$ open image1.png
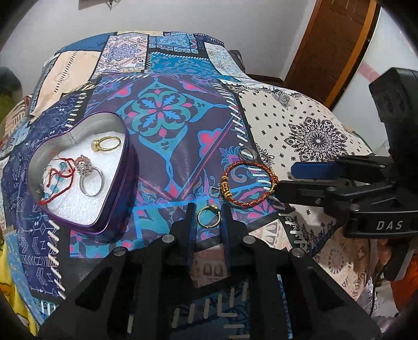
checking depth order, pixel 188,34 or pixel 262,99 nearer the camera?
Pixel 262,99
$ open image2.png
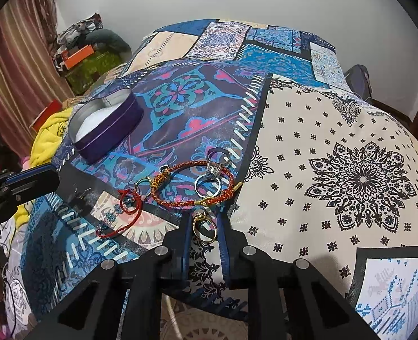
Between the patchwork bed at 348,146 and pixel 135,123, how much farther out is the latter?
~5.2 cm
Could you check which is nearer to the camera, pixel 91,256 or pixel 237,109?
Pixel 91,256
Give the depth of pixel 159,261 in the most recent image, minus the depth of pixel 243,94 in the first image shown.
-14.6 cm
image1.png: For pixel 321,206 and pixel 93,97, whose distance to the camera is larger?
Pixel 93,97
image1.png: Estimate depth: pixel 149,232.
~9.9 cm
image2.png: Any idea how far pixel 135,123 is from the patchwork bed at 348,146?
~23.9 cm
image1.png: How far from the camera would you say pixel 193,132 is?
~16.0 cm
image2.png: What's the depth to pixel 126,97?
~18.7 cm
